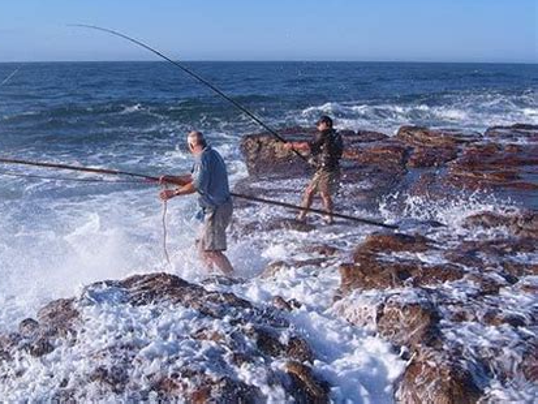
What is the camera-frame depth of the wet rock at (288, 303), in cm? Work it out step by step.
Edges: (272, 300), (301, 306)
True span across the line of sight ≈ 26.8 cm
Span in pixels = sqrt((301 - 272)^2 + (306 - 300)^2) = 30 px
Focal length ≈ 640 px
Depth = focal length * true span / span in pixels = 640 * 26.8 / 30 = 571.7 cm
